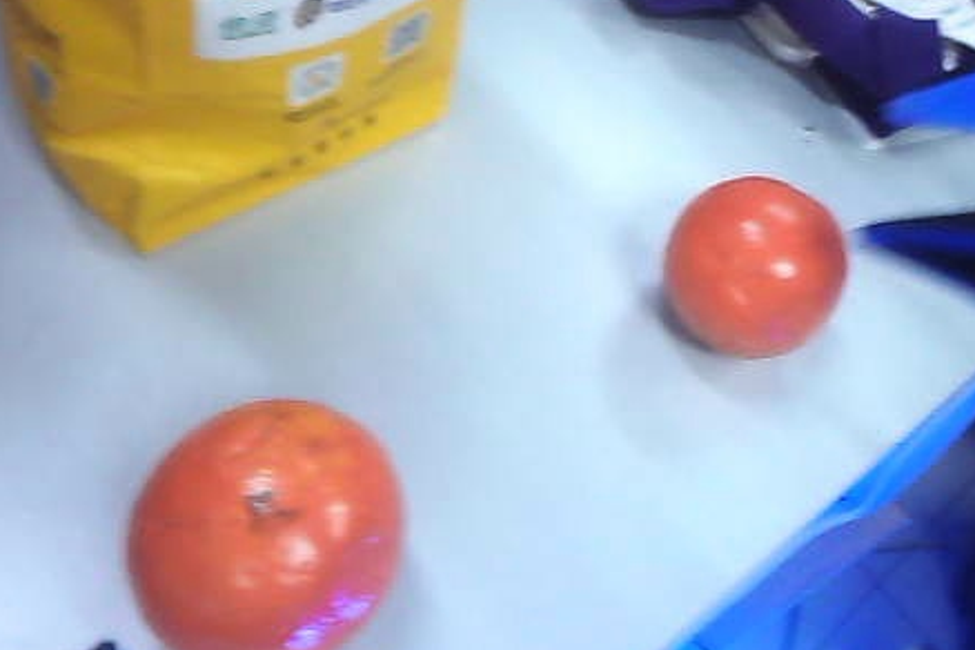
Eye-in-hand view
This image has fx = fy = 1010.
Check whether the orange located at (755, 266) measures more than 4.7 cm from side to side.

yes

Measure the orange located at (755, 266) to the paler fruit located at (266, 535), straight line. (in centimetres) A rough figure will do. Number only.

21

